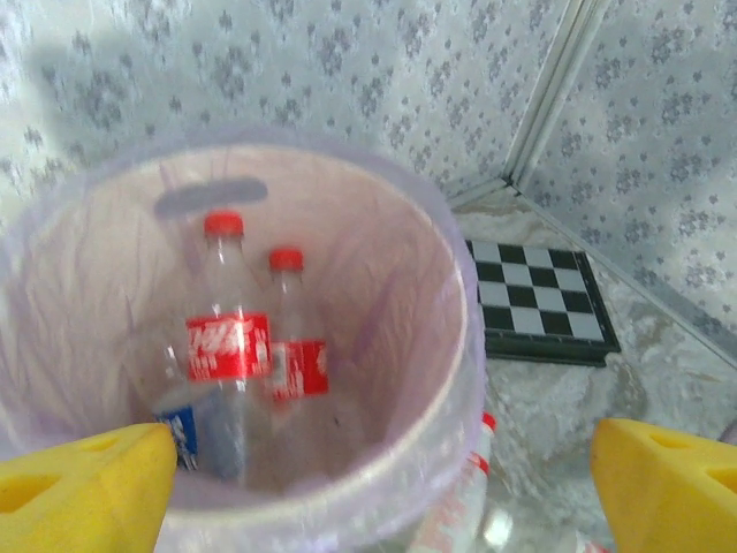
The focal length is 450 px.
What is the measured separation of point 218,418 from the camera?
0.335 metres

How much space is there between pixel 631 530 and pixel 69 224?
0.328 metres

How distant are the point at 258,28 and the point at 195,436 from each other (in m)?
0.360

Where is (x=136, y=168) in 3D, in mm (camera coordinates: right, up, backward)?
(-168, 77, -317)

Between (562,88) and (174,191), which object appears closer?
(174,191)

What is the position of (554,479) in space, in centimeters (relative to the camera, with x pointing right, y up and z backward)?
(20.3, -22.8, -50.5)

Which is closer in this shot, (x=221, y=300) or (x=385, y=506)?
(x=385, y=506)

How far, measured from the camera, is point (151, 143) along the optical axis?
329 millimetres

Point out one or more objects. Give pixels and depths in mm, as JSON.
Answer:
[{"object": "bin", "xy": [449, 288], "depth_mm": 282}]

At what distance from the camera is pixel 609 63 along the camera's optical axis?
683 millimetres

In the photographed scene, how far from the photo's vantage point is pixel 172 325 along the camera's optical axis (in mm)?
411

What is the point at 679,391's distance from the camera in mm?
598

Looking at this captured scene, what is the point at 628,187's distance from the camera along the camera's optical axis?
740mm

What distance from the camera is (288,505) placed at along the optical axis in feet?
0.627

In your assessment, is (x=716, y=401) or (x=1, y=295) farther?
(x=716, y=401)

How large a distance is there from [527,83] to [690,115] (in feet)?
0.788

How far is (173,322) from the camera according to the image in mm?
413

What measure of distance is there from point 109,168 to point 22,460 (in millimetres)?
283
